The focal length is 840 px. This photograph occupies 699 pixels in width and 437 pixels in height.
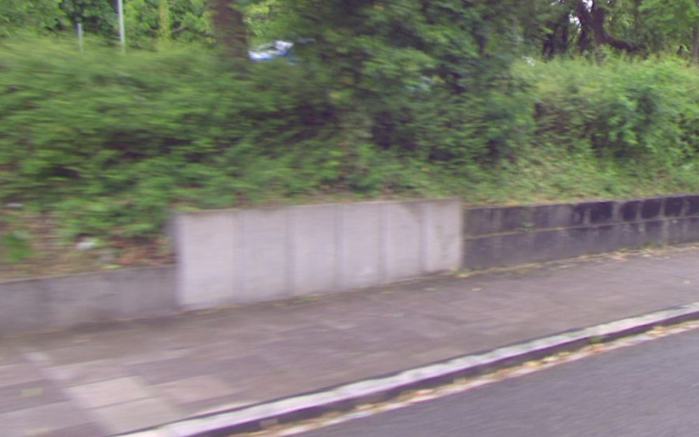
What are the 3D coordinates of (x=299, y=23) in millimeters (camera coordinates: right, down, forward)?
(-432, -1668, 7472)

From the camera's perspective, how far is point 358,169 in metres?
8.26

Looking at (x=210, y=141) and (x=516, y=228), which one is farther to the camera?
(x=516, y=228)

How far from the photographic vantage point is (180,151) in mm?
7635

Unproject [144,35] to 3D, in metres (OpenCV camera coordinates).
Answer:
(-1.99, -1.74, 8.42)

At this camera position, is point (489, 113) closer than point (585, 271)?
No

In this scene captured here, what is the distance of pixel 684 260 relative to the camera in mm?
9192

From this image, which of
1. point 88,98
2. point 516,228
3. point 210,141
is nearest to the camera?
point 88,98

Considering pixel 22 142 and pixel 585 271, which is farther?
pixel 585 271

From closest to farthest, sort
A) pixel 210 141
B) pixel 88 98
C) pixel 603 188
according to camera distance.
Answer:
pixel 88 98
pixel 210 141
pixel 603 188

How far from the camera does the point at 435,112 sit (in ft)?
30.9

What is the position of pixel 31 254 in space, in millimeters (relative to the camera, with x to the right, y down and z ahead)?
(-2319, 235, 6563)

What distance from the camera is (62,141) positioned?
23.5 ft

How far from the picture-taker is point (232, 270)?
7101mm

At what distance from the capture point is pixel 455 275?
830cm

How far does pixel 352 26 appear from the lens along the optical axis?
7.61 meters

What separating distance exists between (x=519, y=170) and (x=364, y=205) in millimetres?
2665

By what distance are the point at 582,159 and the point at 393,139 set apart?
2.79 metres

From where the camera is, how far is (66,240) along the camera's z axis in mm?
6731

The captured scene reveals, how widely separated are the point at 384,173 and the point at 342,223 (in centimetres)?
111

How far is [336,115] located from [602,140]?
455cm

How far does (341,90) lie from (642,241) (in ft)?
15.4

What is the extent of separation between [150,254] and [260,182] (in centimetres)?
127
